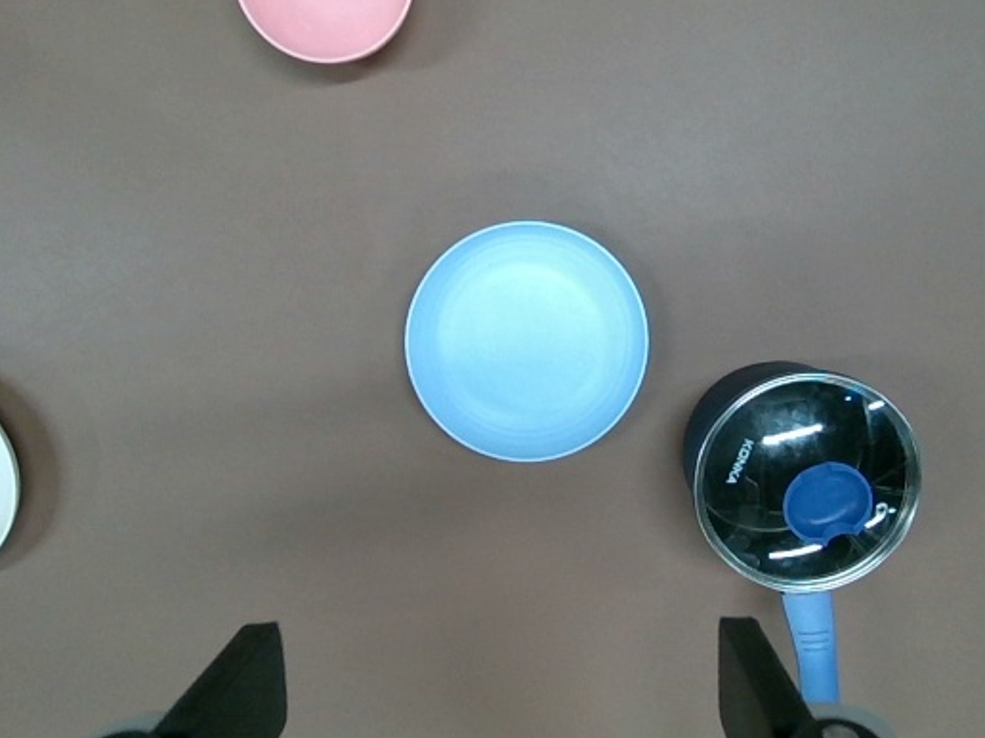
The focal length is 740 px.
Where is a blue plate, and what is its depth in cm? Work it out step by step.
Pixel: (527, 323)
Opposite edges: (405, 341), (648, 341)
Size in the image = 648 - 405 = 243 px
True size ≈ 20.3 cm
Distance from the camera = focal length * true size / size in the image = 740 * 20.3 / 243 = 61.8 cm
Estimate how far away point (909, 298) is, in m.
0.62
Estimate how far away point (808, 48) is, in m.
0.60
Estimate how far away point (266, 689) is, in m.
0.14
